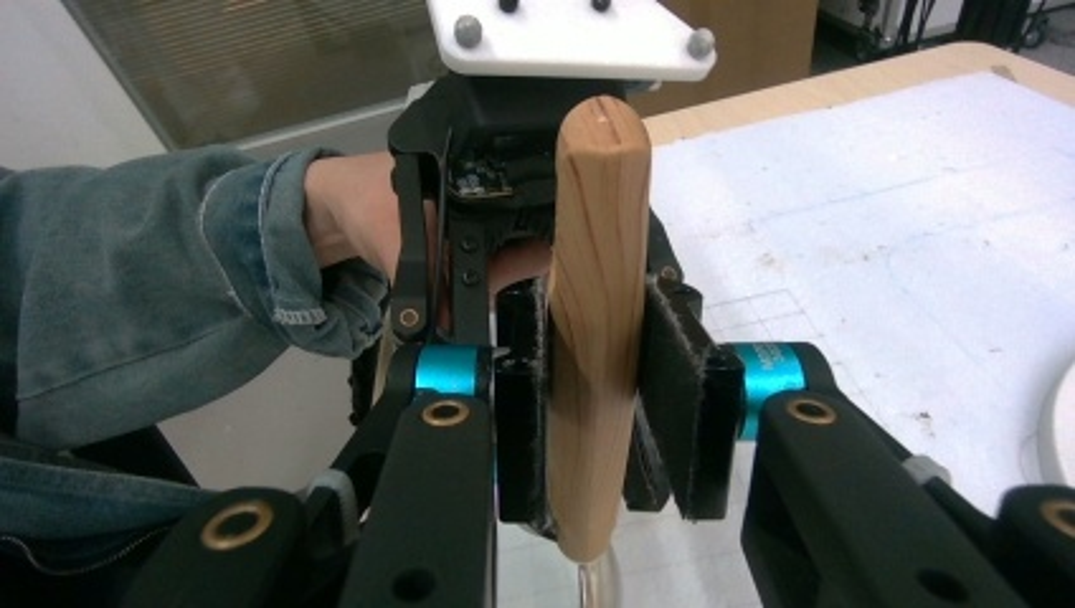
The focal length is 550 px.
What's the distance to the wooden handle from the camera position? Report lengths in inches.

Approximately 3.0 inches.

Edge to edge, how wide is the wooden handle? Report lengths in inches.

I'd say 0.5 inches.

